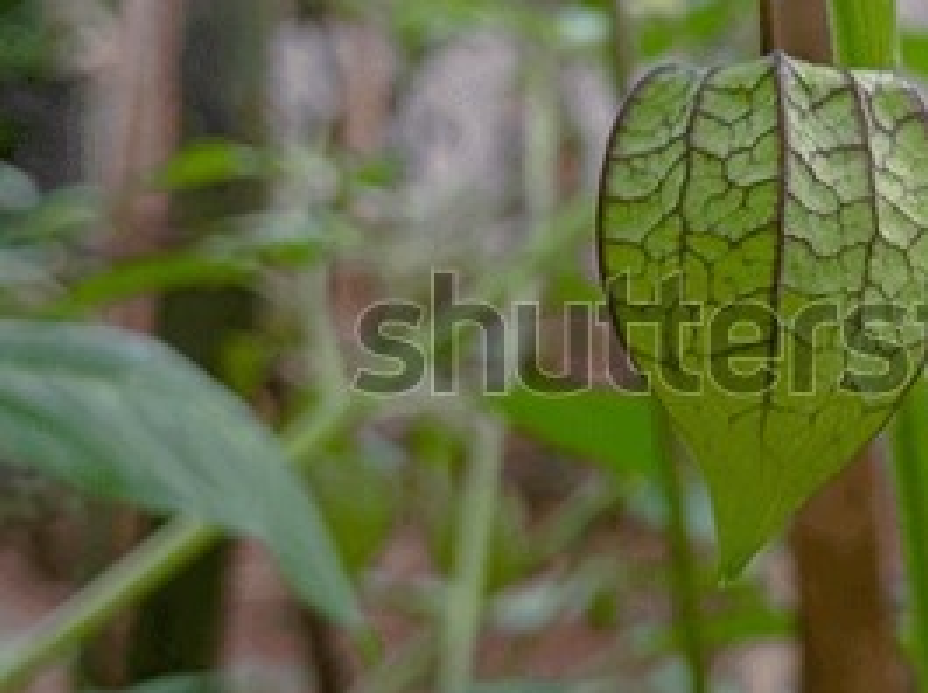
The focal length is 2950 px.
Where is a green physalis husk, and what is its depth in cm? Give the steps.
Position in the image: (775, 271)
Opposite edges: (733, 572), (775, 54)
Apparent span = sqrt((775 - 733)^2 + (572 - 54)^2) = 520 px
Physical span ≈ 3.2 cm
Distance from the camera = focal length * physical span / apparent span = 2950 * 3.2 / 520 = 18.2 cm
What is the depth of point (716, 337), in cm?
18.0
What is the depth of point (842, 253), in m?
0.180
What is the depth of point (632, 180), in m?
0.183
